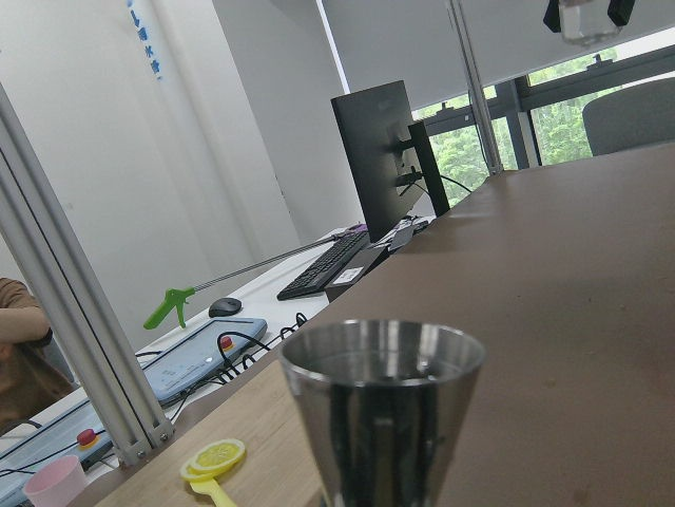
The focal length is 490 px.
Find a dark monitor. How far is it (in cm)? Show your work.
Position in the image: (378, 129)
Edges: (371, 88), (407, 212)
Span in the image = √((407 − 371)² + (212 − 88)²) = 129 px
Real span ≈ 31.2 cm
Depth = focal length × real span / span in the image = 490 × 31.2 / 129 = 118.5 cm
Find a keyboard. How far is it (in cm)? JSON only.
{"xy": [310, 282], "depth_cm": 131.0}
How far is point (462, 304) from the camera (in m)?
0.725
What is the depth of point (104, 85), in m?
2.579
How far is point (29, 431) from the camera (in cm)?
104.2
